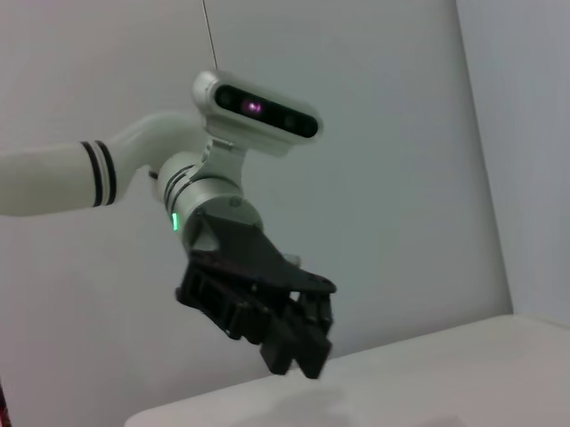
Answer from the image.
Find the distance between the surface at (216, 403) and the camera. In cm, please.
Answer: 73.6 cm.
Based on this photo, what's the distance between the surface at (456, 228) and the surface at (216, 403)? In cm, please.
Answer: 45.7 cm.
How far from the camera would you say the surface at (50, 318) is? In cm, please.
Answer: 74.2 cm.
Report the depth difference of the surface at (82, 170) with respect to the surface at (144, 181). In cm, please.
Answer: -31.2 cm.
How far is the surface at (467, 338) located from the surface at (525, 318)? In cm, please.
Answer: 11.2 cm.
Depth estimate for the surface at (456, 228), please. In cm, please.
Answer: 87.3 cm.
